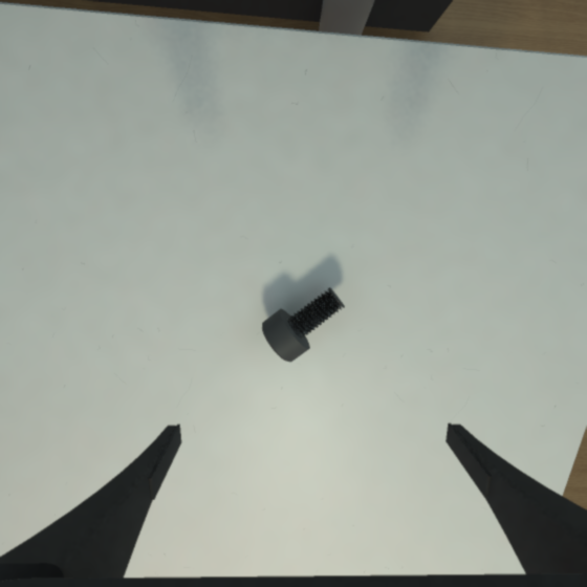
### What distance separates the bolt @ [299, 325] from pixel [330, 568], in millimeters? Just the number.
278

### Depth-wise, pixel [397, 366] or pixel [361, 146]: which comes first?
pixel [361, 146]

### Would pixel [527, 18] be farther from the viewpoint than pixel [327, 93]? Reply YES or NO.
YES.

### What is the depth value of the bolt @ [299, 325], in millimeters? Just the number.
241

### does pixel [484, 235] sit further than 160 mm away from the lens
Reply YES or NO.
YES.

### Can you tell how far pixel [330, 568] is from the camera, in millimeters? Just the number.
336

